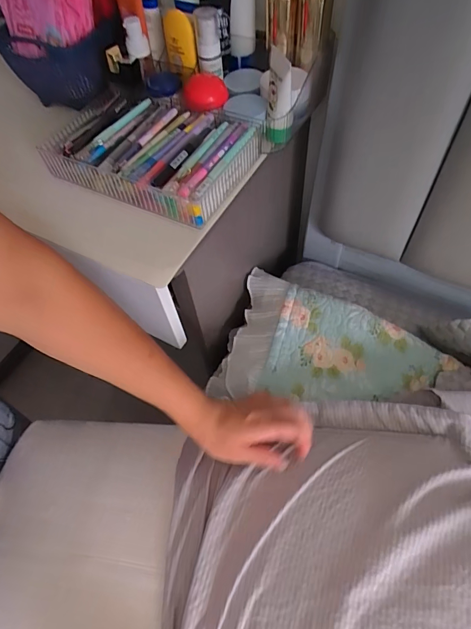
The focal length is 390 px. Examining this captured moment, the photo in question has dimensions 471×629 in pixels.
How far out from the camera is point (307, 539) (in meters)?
0.421

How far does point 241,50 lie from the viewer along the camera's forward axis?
0.604 metres

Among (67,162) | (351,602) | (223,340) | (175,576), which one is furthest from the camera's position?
(223,340)

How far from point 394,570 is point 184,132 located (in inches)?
21.92

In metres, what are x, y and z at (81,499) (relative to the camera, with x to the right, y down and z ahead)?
(-0.199, 0.239, 0.503)

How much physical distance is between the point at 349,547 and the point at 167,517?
21.1 cm

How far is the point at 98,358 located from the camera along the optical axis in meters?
0.382

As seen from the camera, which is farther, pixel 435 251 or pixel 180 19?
pixel 435 251

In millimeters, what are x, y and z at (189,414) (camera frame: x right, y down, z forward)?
(-52, 112, 437)

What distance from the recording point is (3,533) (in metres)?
0.501

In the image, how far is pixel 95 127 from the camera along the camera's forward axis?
54.1 cm

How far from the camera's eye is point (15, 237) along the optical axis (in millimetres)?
311

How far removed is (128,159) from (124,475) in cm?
40.8

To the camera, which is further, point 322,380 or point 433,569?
point 322,380

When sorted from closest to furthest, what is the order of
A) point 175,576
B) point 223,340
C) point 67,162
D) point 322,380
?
1. point 175,576
2. point 67,162
3. point 322,380
4. point 223,340

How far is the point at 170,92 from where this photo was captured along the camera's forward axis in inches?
22.33

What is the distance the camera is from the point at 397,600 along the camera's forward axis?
37.4cm

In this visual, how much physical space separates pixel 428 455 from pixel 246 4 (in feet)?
2.140

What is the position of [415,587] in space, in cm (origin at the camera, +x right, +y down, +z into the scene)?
(17.4, 26.4, 37.6)

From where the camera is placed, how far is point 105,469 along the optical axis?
1.727ft

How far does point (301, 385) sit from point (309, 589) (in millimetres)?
263

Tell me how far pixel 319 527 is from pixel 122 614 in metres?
0.229

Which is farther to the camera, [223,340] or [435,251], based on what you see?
[223,340]
